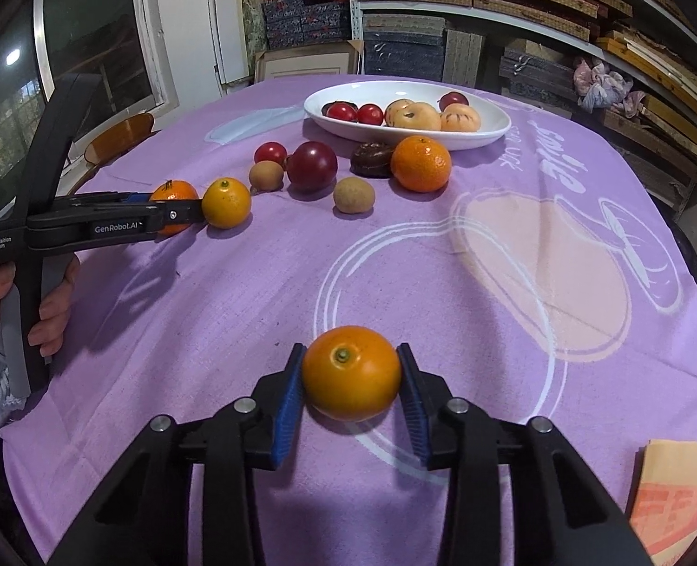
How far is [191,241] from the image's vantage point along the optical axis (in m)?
0.193

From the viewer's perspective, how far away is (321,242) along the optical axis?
0.599 ft

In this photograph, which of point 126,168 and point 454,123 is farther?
point 126,168

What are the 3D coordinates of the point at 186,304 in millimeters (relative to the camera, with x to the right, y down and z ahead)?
(-100, 14, 155)

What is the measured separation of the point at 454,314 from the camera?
142 mm

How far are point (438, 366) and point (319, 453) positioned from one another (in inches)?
2.62

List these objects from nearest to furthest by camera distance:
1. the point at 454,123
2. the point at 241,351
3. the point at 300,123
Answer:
the point at 241,351 < the point at 454,123 < the point at 300,123

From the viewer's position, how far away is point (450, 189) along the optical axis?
0.673 feet

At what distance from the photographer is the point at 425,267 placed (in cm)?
16.5

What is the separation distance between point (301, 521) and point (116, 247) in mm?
266

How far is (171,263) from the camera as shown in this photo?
0.590 ft

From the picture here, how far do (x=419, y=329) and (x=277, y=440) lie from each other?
92 millimetres

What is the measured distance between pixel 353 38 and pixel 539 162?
4.338ft

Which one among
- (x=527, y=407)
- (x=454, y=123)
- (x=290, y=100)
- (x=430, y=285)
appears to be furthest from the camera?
(x=290, y=100)

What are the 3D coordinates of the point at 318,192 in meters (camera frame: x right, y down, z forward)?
(-0.024, -0.073, 0.221)

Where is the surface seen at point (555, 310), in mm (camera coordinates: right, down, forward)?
(125, 17, 138)

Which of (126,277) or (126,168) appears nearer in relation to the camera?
(126,277)

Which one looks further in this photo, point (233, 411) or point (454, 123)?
point (454, 123)

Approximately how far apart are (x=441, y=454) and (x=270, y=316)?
11.2 centimetres

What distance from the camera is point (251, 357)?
5.26 inches

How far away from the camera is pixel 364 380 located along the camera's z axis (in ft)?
0.306

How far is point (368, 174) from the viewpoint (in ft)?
0.739
